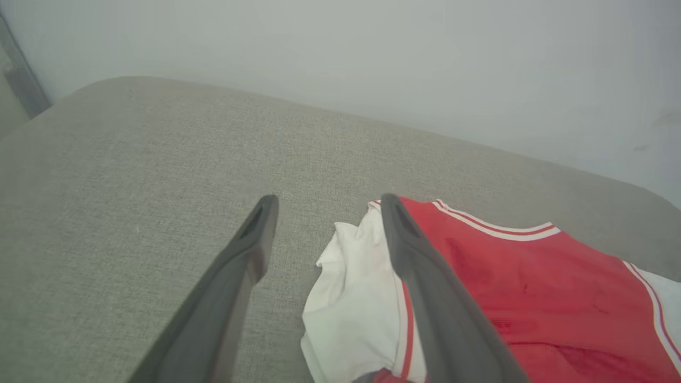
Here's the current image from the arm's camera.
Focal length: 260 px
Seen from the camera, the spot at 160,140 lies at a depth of 0.28 m.
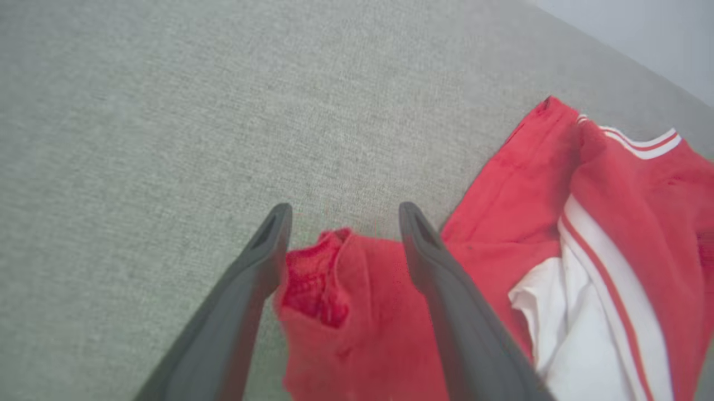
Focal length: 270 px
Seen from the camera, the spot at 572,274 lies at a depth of 0.13 m.
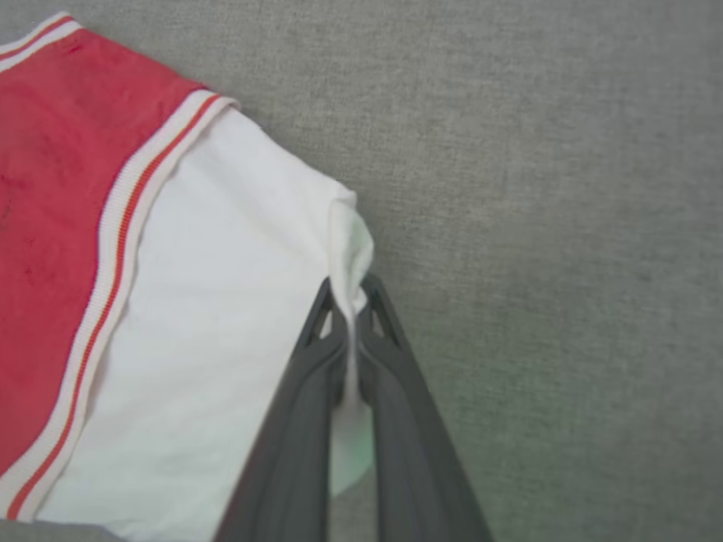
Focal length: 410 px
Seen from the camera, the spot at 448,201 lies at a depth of 0.14 m.
